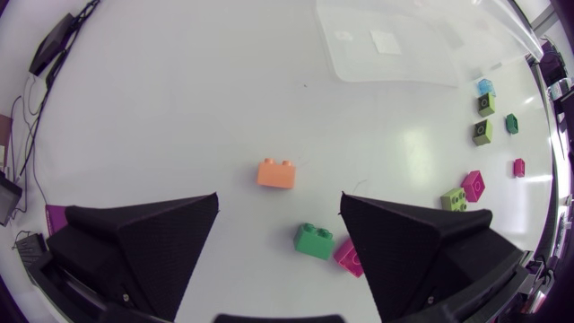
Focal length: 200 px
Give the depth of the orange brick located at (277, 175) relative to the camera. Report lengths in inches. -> Close to 6.7 inches.
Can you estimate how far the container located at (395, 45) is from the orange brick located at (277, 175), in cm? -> I'd say 24.4 centimeters.
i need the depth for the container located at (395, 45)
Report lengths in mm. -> The camera is 229 millimeters from the container located at (395, 45).
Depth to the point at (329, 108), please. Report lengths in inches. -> Estimated at 8.4 inches.
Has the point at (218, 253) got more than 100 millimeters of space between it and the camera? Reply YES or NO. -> YES
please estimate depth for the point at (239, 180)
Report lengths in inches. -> Depth: 7.9 inches.
